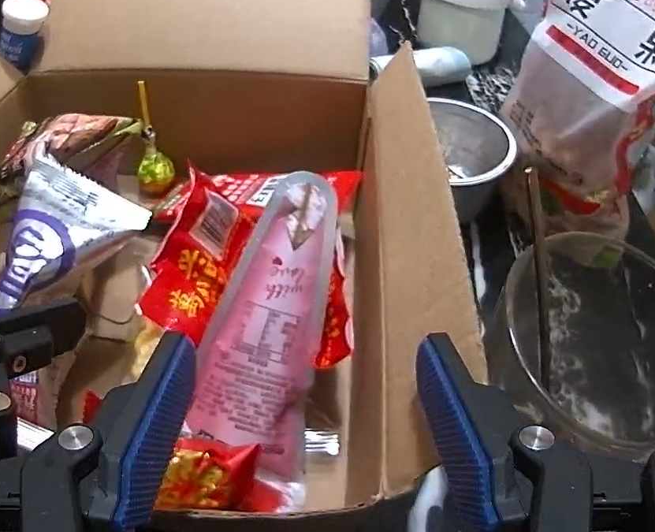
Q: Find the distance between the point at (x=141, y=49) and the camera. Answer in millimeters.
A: Its depth is about 269 millimeters.
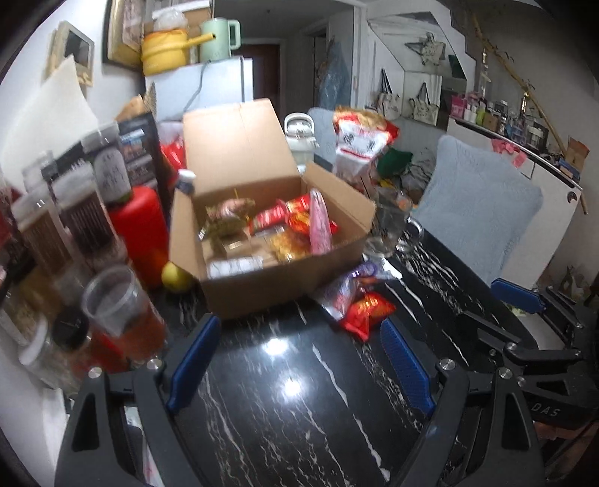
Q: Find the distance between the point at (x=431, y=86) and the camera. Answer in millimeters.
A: Its depth is about 1754 millimeters.
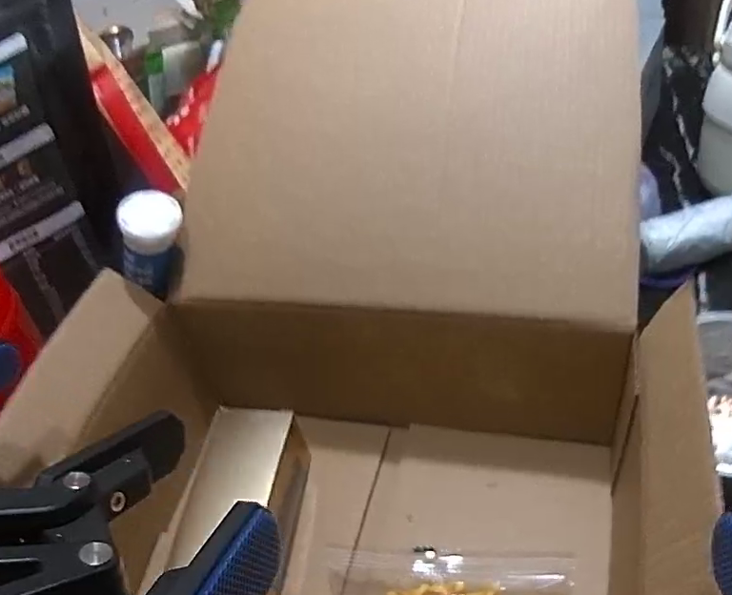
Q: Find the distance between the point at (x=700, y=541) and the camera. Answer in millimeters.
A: Its depth is about 125 millimeters.
